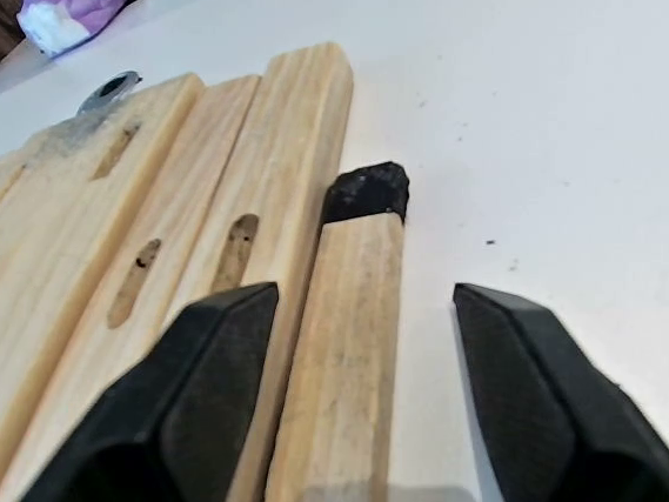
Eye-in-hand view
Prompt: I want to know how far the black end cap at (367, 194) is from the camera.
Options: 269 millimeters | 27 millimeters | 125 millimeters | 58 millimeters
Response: 125 millimeters

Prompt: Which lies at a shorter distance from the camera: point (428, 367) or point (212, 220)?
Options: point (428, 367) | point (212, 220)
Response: point (428, 367)

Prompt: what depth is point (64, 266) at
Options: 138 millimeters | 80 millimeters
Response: 138 millimeters

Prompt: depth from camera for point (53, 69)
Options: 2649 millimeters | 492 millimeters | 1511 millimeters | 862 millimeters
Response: 492 millimeters

